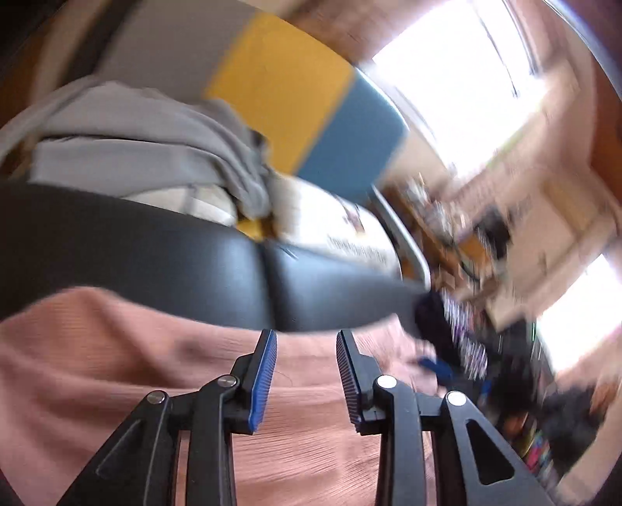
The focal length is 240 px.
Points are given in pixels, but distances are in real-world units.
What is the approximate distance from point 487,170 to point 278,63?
1.486 m

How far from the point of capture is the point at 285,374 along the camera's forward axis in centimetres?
16.7

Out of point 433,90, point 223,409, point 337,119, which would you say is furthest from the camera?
point 433,90

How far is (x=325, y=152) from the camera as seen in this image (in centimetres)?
71.2

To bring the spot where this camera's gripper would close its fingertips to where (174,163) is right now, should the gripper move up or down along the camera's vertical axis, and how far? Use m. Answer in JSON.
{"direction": "up", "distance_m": 0.218}

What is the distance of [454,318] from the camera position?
1.436ft

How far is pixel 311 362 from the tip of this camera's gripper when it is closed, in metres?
0.065

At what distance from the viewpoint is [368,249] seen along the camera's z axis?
66.3 centimetres

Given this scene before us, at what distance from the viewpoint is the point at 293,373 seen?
170mm

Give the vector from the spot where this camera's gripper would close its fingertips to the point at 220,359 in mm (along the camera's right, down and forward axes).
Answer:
(-56, 24, 13)

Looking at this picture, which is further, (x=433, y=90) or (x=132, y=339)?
(x=433, y=90)

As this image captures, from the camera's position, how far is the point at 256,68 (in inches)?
17.63

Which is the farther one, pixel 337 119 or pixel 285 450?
pixel 337 119

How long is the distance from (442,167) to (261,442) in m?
1.747

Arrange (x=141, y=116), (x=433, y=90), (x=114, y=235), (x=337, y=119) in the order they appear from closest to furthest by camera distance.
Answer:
(x=114, y=235) → (x=141, y=116) → (x=337, y=119) → (x=433, y=90)

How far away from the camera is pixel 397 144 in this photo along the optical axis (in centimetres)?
81.6

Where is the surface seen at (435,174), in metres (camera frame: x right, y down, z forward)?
(0.881, -0.651, 1.369)

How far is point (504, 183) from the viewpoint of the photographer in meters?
1.199

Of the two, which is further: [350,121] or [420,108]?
[420,108]

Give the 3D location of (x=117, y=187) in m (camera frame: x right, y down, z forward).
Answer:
(-0.287, -0.128, 0.270)

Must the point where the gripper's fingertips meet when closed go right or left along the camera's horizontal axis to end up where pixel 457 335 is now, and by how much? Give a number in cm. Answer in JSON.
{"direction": "right", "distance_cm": 30.7}

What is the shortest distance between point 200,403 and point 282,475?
98mm

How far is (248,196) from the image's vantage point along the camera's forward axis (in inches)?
19.41

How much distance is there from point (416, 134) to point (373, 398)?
144.3 centimetres

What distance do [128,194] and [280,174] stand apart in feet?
1.405

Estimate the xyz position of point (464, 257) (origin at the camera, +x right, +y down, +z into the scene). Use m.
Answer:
(1.291, -0.107, 1.641)

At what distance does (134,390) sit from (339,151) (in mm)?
813
